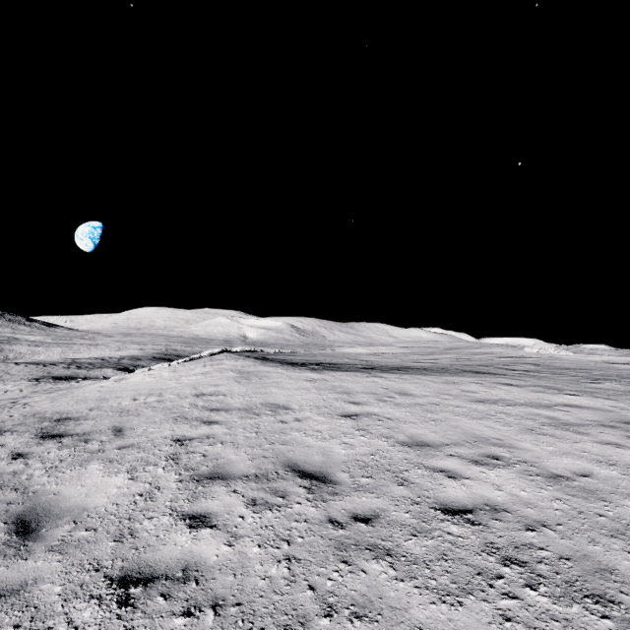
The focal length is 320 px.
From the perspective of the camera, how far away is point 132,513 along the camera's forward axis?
15.3 ft

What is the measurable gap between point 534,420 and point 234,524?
7678 mm

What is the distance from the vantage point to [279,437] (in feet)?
23.9

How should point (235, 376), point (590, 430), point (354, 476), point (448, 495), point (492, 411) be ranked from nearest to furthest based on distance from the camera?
1. point (448, 495)
2. point (354, 476)
3. point (590, 430)
4. point (492, 411)
5. point (235, 376)

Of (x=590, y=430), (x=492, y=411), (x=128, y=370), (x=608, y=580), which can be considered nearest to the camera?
(x=608, y=580)

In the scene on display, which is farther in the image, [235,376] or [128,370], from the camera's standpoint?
[128,370]

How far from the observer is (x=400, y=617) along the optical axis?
2893mm

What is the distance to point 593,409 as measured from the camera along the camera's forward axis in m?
8.80

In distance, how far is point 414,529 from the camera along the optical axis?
13.5 feet

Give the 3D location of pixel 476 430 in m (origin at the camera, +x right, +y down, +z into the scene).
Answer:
(3.81, 2.72, 7.41)

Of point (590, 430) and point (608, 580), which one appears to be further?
point (590, 430)

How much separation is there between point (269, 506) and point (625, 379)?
1534cm

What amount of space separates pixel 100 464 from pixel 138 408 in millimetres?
4519

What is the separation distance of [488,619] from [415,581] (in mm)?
680

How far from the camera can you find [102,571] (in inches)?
139

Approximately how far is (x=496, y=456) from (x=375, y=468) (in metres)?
2.46

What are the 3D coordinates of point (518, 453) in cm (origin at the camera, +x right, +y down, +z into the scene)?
(404, 275, 627)

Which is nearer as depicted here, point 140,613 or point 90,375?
point 140,613

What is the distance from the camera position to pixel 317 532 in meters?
4.09

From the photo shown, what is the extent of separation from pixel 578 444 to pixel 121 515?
867 cm

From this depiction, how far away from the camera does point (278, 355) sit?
82.7ft

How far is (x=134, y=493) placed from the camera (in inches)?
205

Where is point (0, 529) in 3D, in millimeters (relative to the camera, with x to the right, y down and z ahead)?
(-4411, 3003, 4418)
